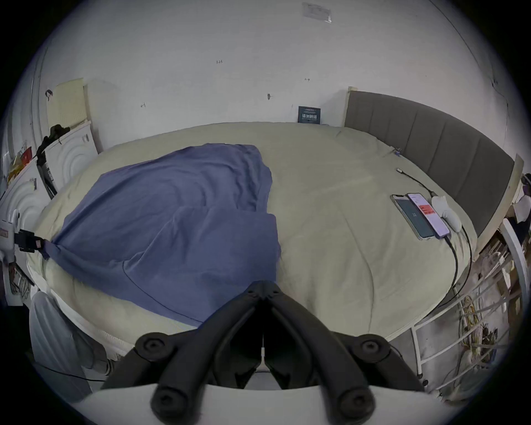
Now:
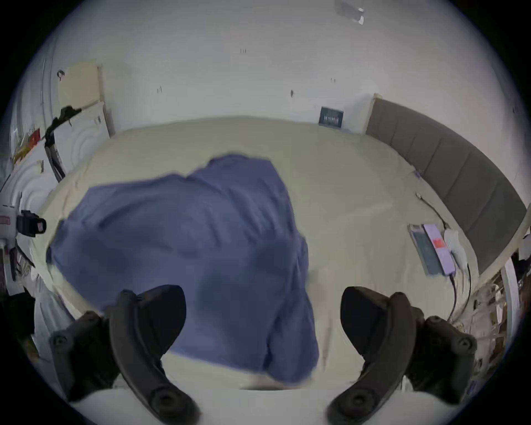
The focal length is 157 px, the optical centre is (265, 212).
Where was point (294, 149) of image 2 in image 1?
[271, 143]
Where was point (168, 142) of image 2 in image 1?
[153, 151]
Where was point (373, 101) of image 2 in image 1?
[348, 94]
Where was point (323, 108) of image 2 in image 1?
[300, 107]
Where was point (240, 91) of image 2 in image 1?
[219, 99]
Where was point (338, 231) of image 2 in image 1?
[315, 203]
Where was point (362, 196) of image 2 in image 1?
[338, 174]
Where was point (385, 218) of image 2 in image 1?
[365, 190]
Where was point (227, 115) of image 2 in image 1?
[209, 123]
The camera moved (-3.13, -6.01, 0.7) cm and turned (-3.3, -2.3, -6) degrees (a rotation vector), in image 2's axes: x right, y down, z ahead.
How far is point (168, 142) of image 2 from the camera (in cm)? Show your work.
Same point in image 1: (153, 151)
Lens distortion: too large to triangulate
Estimated depth ≈ 60.7 cm
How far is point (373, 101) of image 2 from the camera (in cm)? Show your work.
Same point in image 1: (348, 94)
Lens distortion: too large to triangulate
Estimated depth ≈ 75.2 cm
